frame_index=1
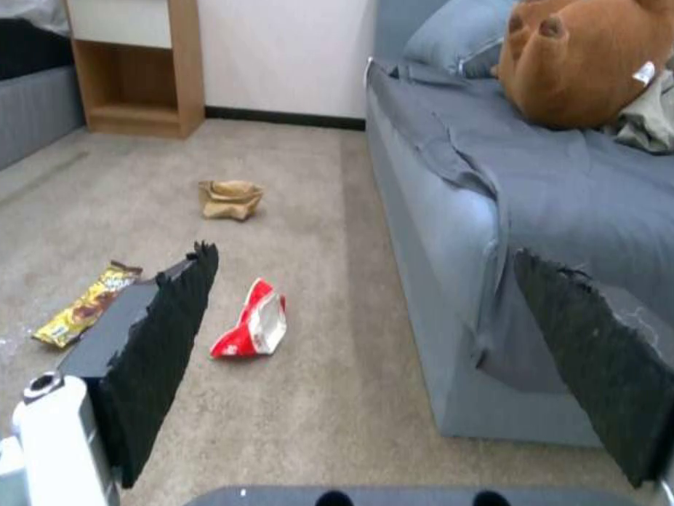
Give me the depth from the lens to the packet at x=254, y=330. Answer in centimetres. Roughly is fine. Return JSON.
{"result_cm": 62}
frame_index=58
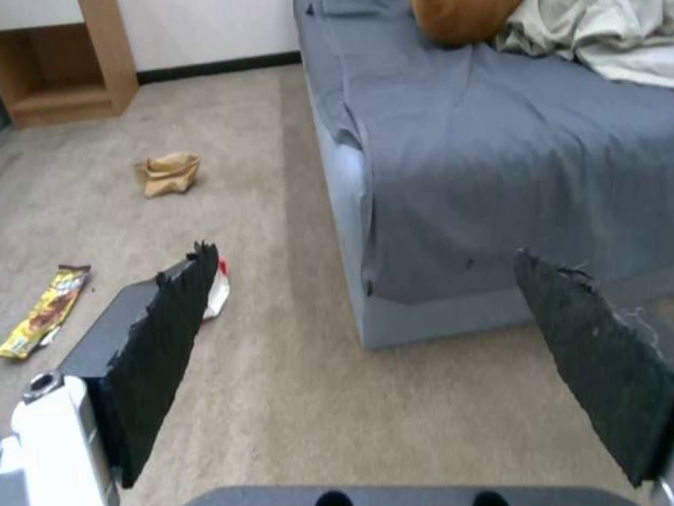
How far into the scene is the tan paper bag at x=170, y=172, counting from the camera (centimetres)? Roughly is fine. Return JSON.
{"result_cm": 106}
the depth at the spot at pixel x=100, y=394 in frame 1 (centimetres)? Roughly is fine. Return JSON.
{"result_cm": 6}
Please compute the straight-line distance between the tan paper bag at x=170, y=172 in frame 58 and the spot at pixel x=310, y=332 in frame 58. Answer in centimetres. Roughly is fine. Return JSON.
{"result_cm": 65}
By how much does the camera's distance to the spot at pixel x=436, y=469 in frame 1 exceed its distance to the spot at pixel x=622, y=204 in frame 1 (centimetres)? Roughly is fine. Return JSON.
{"result_cm": 12}
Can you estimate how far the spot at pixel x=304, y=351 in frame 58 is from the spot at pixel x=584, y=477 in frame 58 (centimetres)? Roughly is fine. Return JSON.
{"result_cm": 46}
